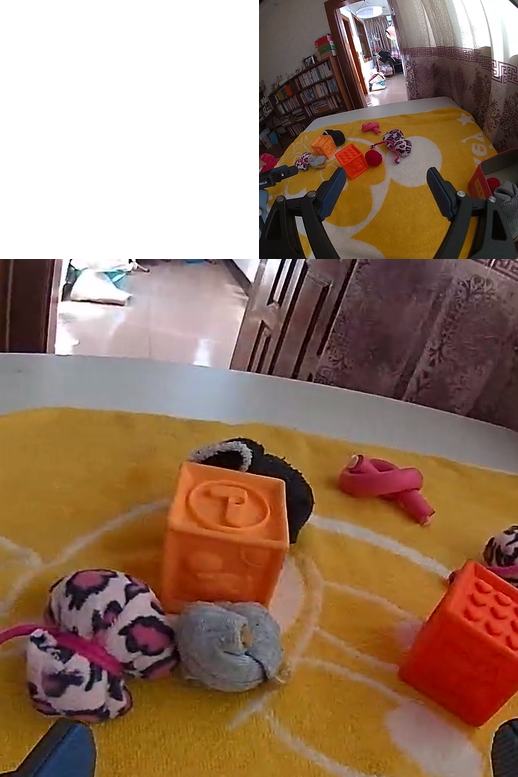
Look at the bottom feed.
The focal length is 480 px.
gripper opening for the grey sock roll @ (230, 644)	4.3 cm
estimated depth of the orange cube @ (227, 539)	20.3 cm
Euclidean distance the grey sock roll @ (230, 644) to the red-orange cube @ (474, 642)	11.2 cm
